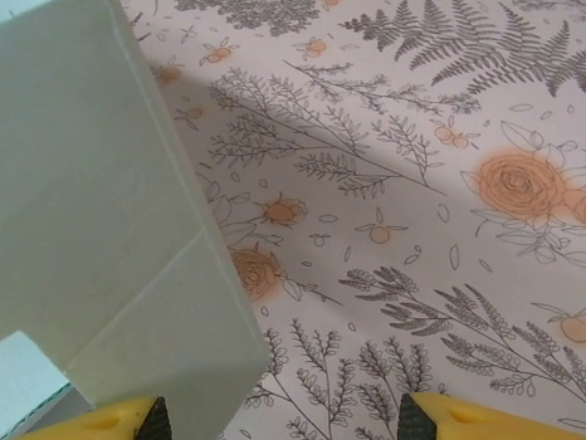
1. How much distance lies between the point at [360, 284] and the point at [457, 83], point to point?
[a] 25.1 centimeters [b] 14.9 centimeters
[b]
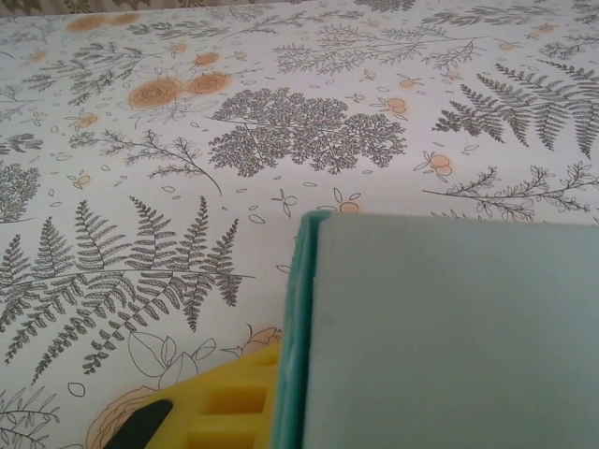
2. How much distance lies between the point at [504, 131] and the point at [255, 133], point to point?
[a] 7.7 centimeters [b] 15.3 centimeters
[b]
